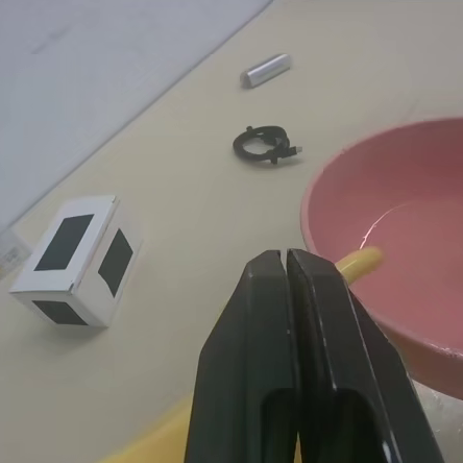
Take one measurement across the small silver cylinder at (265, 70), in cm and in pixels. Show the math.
Real size ≈ 8.3 cm
Endpoints: (242, 83), (289, 57)
Size in the image = √((289 - 242)² + (83 - 57)²) = 54 px
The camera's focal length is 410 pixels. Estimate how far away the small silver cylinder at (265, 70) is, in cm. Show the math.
Distance = focal length × real size / size in the image = 410 × 8.3 / 54 = 63.0 cm
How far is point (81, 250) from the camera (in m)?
0.377
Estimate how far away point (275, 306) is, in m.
0.069
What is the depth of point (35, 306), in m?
0.383
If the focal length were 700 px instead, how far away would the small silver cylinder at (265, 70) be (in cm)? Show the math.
Distance = focal length × real size / size in the image = 700 × 8.3 / 54 = 107.6 cm
